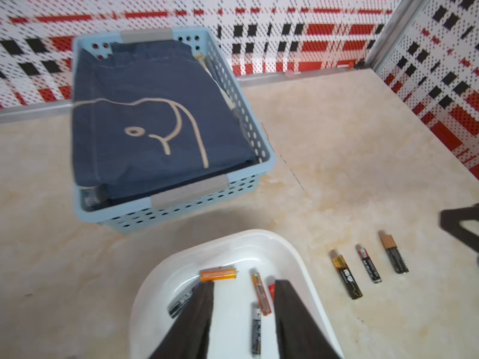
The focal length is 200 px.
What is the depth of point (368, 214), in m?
0.32
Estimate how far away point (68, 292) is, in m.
0.22
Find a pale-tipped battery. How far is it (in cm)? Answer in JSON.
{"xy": [368, 263], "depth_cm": 27.6}
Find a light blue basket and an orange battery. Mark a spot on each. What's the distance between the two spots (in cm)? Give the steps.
Light blue basket: at (176, 198), depth: about 20.4 cm
Orange battery: at (216, 274), depth: about 24.0 cm
Gap in the image plane: about 9.5 cm
Depth gap = 24.0 - 20.4 = 3.6 cm
Straight-line distance = sqrt(gap in the image plane^2 + depth gap^2) = sqrt(9.5^2 + 3.6^2) = 10.2 cm
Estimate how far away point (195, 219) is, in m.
0.28
